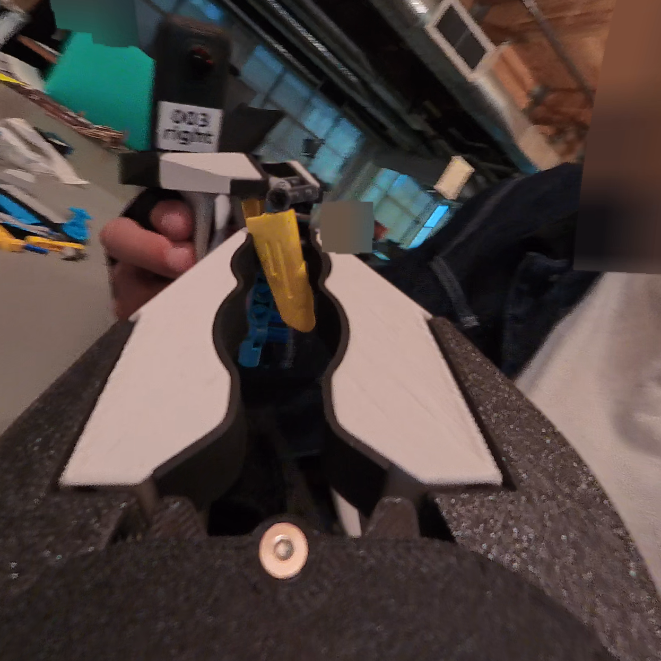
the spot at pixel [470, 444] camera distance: 7.4 centimeters
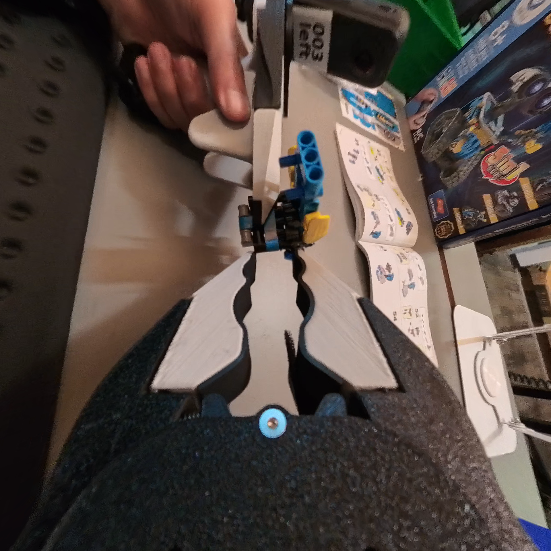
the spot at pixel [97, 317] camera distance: 14.8 centimeters
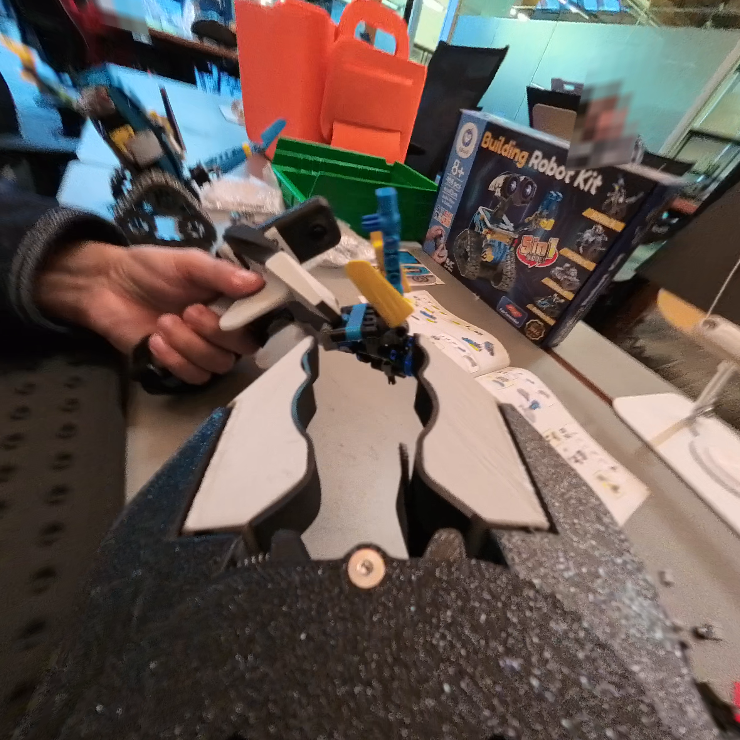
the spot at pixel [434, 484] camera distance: 7.0 centimeters
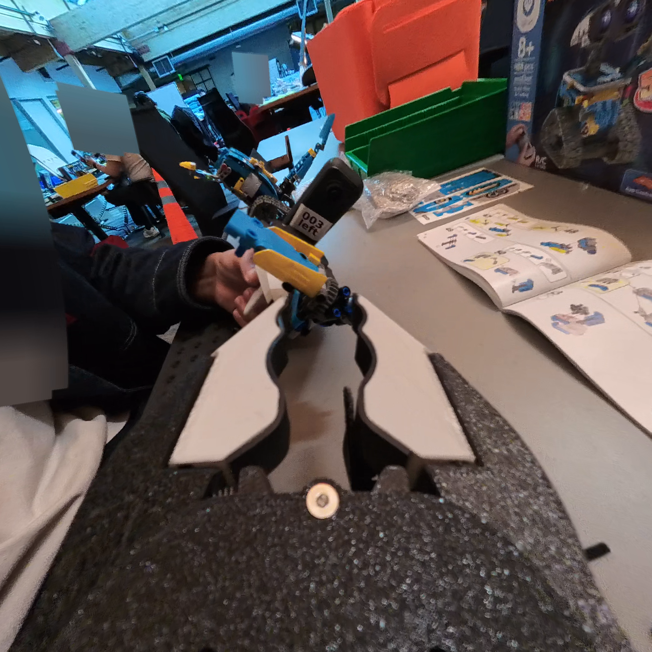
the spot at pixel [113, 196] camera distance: 285.7 centimeters
